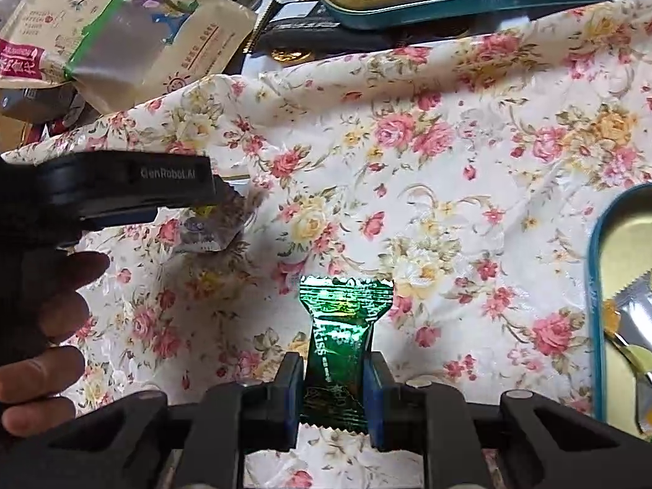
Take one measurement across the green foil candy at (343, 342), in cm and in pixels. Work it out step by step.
Actual span ≈ 4.5 cm
Opposite edges: (339, 428), (347, 277)
Span in the image = √((347 - 339)² + (428 - 277)²) = 151 px
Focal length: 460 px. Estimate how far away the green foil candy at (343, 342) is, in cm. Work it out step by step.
Depth = focal length · actual span / span in the image = 460 · 4.5 / 151 = 13.7 cm
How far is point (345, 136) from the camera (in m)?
0.318
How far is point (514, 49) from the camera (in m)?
0.250
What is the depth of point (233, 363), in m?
0.297
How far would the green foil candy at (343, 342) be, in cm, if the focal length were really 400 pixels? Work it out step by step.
Depth = focal length · actual span / span in the image = 400 · 4.5 / 151 = 11.9 cm
